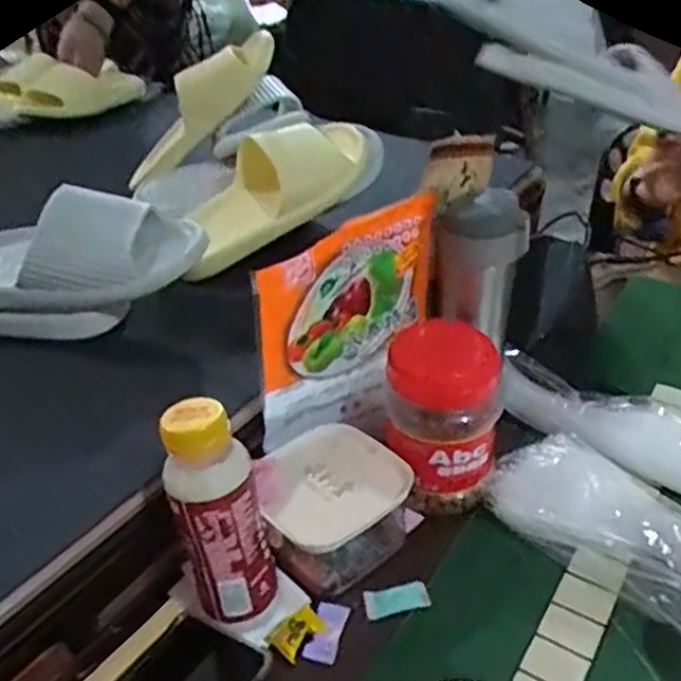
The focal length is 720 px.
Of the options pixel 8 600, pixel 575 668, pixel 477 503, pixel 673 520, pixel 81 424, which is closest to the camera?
pixel 8 600

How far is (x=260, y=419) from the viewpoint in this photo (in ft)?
1.841

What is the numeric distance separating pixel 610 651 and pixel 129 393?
0.526 meters

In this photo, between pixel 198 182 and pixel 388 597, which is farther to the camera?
pixel 198 182

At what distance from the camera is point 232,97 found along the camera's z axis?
81.9cm

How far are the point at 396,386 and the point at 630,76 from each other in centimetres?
42.3

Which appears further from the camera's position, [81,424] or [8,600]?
[81,424]

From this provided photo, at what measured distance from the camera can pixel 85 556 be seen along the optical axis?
454 millimetres

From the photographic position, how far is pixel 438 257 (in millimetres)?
600

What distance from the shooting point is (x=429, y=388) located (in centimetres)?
53.9

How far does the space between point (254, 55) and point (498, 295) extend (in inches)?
16.38

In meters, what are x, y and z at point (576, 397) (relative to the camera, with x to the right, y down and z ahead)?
(0.216, 0.052, 0.658)

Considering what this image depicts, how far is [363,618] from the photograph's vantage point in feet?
1.683

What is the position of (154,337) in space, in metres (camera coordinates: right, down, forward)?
(-0.183, -0.003, 0.707)

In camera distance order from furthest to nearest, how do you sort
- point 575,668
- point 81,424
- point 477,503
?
point 81,424 → point 477,503 → point 575,668

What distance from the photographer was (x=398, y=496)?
0.523 metres

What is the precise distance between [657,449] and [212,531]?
385mm

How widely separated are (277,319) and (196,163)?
0.397 metres

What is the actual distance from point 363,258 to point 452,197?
0.415 ft

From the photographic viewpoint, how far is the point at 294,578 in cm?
52.1

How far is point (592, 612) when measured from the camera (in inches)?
20.00

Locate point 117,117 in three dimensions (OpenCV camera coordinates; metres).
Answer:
(-0.426, -0.426, 1.375)

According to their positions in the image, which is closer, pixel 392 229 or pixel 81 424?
pixel 392 229
